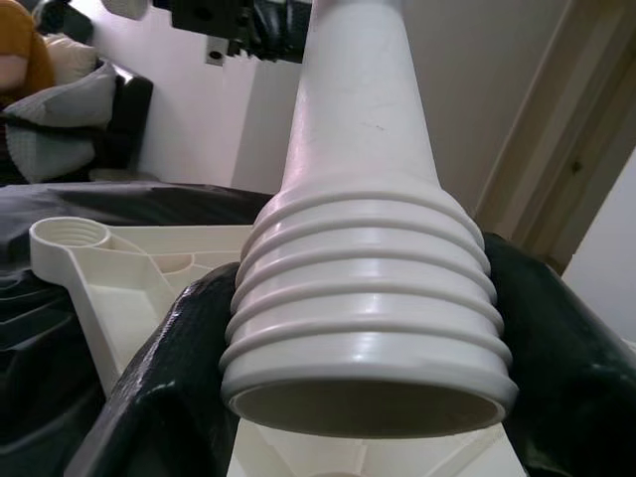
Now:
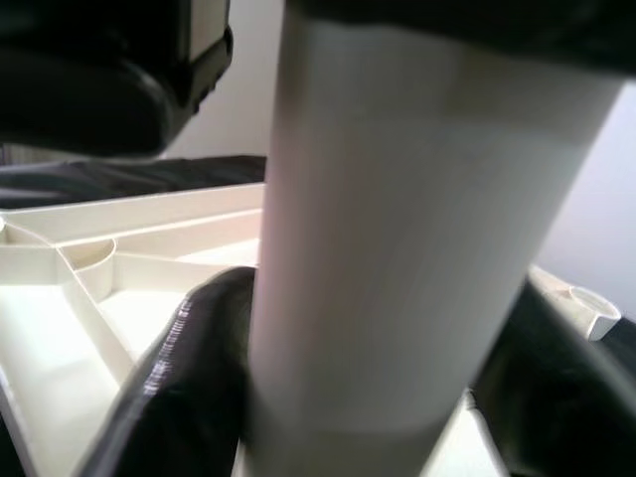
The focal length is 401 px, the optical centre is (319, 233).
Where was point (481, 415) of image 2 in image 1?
on the gripper
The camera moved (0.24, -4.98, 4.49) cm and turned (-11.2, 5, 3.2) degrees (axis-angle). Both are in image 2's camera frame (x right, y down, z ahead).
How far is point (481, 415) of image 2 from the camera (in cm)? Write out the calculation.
Match in image 1: it moves with the camera, so can't triangulate
Depth ~ 6.7 cm
